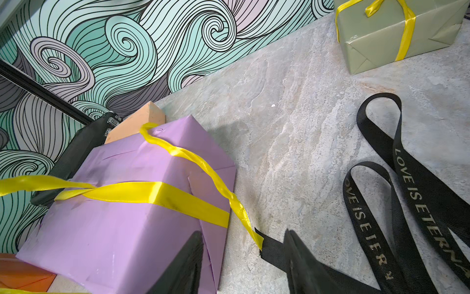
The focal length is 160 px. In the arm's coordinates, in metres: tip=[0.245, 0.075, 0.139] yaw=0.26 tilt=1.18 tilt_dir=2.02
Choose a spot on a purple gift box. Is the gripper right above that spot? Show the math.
Purple gift box: pixel (111, 245)
Where the gripper would land: (287, 264)
Error right in the picture ~ -0.123 m
Error up in the picture ~ 0.005 m
Picture right, in the arm's axes = (cos(yaw), sin(yaw)) = (cos(0.26), sin(0.26)) = (0.966, 0.257)
Picture up, in the arm's axes = (-sin(yaw), cos(yaw)) = (-0.257, 0.966)
Move = error right * picture right + error up * picture up = -0.123 * (0.966, 0.257) + 0.005 * (-0.257, 0.966) = (-0.120, -0.027) m
Goal = tip + move = (0.245, 0.075) + (-0.120, -0.027) = (0.125, 0.048) m
Distance to move = sqrt((-0.120)**2 + (-0.027)**2) = 0.123 m
Lined up (within 0.02 m)? 0.123 >= 0.02, so no
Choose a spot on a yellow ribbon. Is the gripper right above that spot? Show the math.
Yellow ribbon: pixel (407, 35)
Where the gripper would land: (287, 264)
Error right in the picture ~ 0.223 m
Error up in the picture ~ 0.248 m
Picture right, in the arm's axes = (cos(yaw), sin(yaw)) = (cos(0.26), sin(0.26)) = (0.966, 0.257)
Picture up, in the arm's axes = (-sin(yaw), cos(yaw)) = (-0.257, 0.966)
Move = error right * picture right + error up * picture up = 0.223 * (0.966, 0.257) + 0.248 * (-0.257, 0.966) = (0.152, 0.297) m
Goal = tip + move = (0.245, 0.075) + (0.152, 0.297) = (0.397, 0.372) m
Distance to move = sqrt(0.152**2 + 0.297**2) = 0.334 m
Lined up (within 0.02 m)? 0.334 >= 0.02, so no
